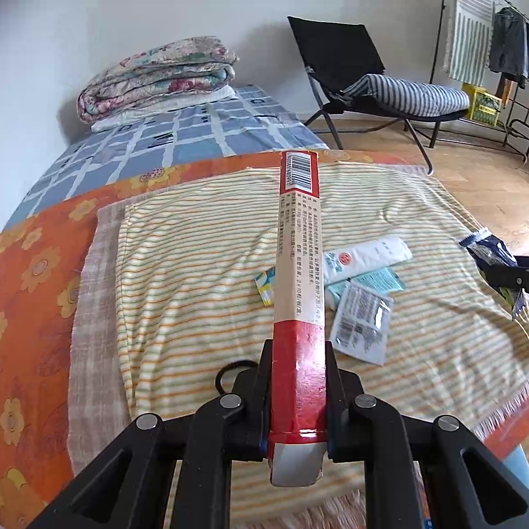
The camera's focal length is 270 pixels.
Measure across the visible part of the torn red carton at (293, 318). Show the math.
Real size ~ 1.7 cm
Opposite edges: (274, 318), (323, 320)
Size in pixels = sqrt((323 - 274)**2 + (320 - 318)**2) = 49 px
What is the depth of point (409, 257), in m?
0.33
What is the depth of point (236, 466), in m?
0.17
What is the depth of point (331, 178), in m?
0.44
